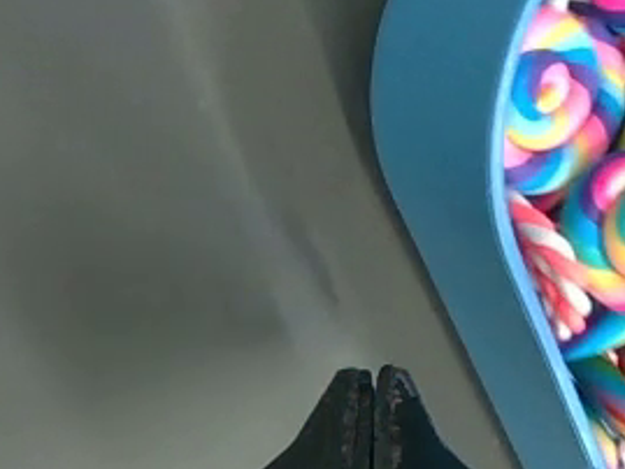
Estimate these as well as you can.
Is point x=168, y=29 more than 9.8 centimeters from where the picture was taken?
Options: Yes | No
Yes
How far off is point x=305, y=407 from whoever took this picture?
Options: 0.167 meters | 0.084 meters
0.167 meters
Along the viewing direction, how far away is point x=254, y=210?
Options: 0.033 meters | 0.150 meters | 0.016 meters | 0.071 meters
0.150 meters
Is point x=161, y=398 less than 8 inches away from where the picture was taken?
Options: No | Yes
Yes
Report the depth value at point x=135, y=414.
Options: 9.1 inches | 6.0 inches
6.0 inches
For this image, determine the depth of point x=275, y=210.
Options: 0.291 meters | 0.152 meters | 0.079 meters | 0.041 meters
0.152 meters
